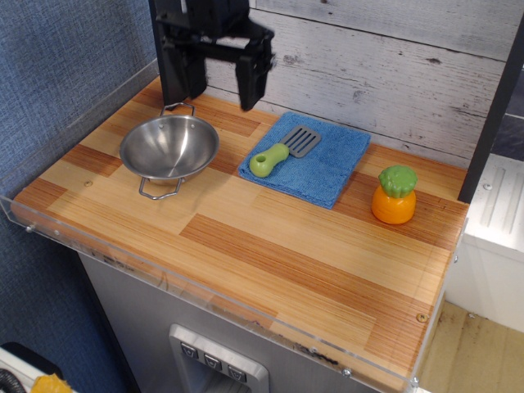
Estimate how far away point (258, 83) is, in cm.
40.7
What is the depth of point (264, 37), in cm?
35.8
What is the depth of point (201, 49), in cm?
39.6
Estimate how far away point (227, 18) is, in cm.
37.1
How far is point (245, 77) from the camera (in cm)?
38.0
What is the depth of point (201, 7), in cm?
36.1
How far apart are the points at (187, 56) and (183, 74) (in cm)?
1.5
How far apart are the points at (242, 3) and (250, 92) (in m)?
0.068
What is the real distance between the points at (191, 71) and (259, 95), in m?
0.061
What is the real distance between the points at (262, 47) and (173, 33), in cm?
8.0
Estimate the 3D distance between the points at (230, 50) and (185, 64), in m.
0.044
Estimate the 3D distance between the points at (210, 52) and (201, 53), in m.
0.009
